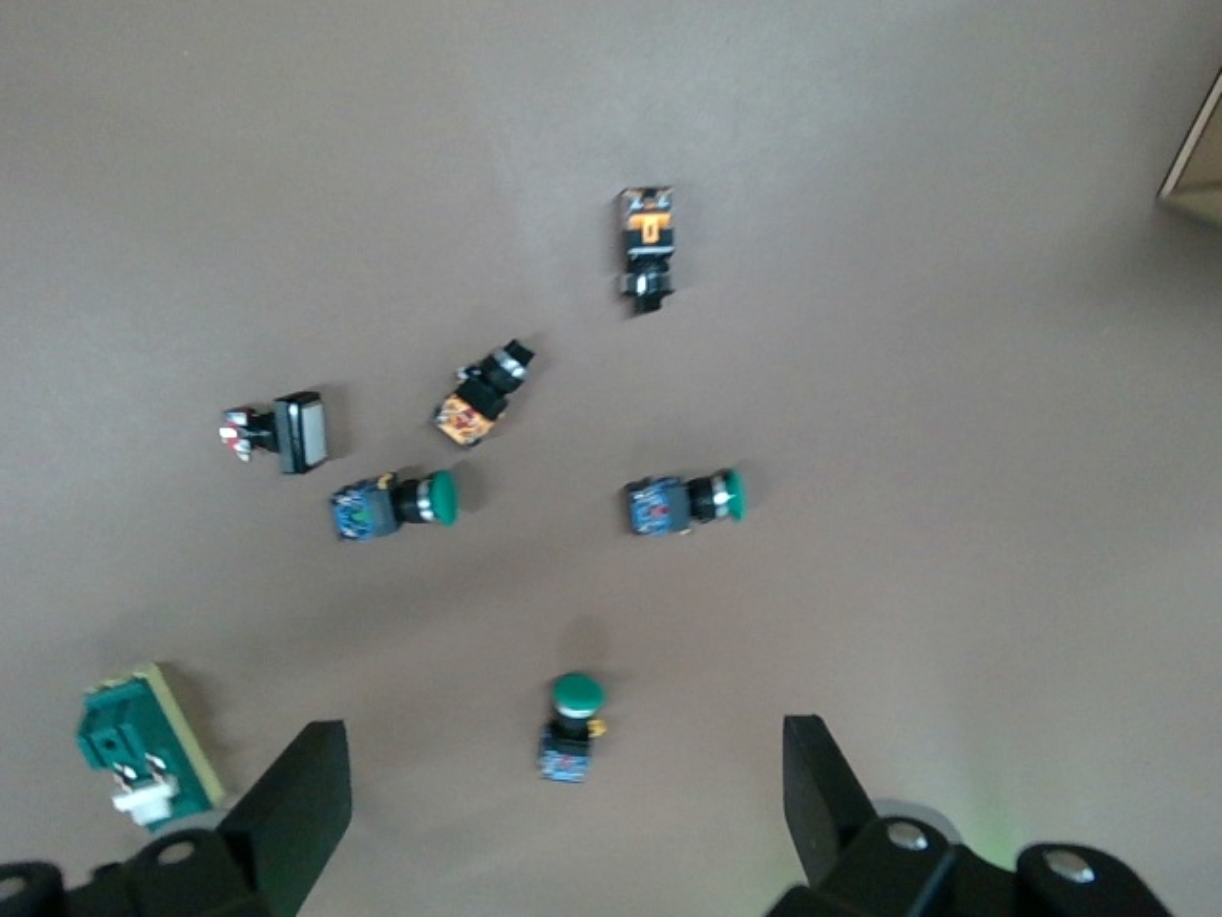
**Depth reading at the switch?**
19.8 inches

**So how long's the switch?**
4.3 inches

